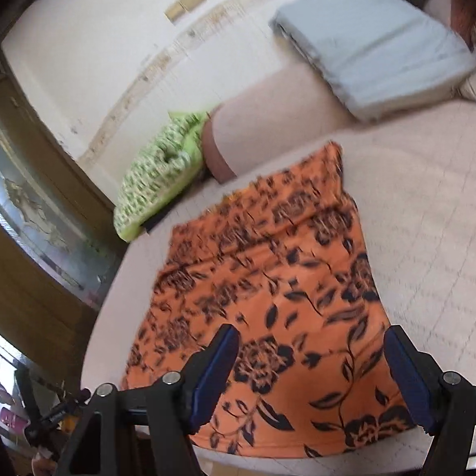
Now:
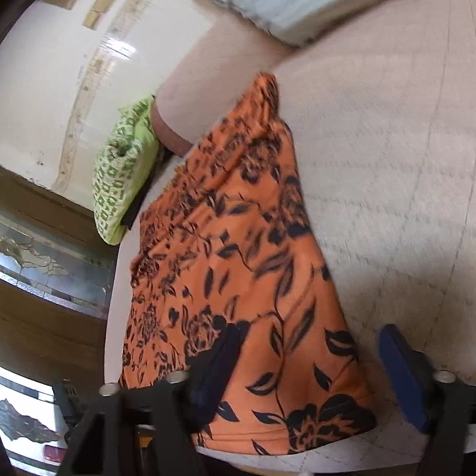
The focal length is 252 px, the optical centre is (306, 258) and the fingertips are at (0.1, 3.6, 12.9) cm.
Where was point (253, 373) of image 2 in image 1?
[319, 392]
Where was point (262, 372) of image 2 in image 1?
[329, 392]
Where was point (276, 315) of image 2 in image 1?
[349, 353]
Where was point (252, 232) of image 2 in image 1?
[324, 286]
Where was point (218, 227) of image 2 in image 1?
[288, 273]
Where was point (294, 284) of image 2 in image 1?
[366, 333]
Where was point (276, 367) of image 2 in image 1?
[344, 389]
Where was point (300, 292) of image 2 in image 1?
[370, 339]
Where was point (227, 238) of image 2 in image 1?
[295, 284]
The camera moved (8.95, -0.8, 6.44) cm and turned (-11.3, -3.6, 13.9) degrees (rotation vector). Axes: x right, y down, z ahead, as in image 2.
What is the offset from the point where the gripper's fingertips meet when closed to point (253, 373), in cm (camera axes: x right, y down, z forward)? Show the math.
Same point in image 1: (319, 392)
Lens distortion: too large to triangulate
Depth: about 16.1 cm
Right of the camera: about -3.7 cm
Down from the camera: about 8.1 cm
From the fingertips = (right, down, depth) - fingertips = (-3.7, 8.1, 16.1) - (0.1, 3.6, 12.9) = (-3.8, 4.5, 3.2) cm
Between the fingers? no
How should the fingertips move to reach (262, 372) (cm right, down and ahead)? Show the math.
Same point in image 1: (329, 392)
Lens distortion: too large to triangulate
Depth: about 15.7 cm
Right of the camera: about -3.0 cm
Down from the camera: about 7.7 cm
From the fingertips = (right, down, depth) - fingertips = (-3.0, 7.7, 15.7) - (0.1, 3.6, 12.9) = (-3.1, 4.1, 2.8) cm
Between the fingers? no
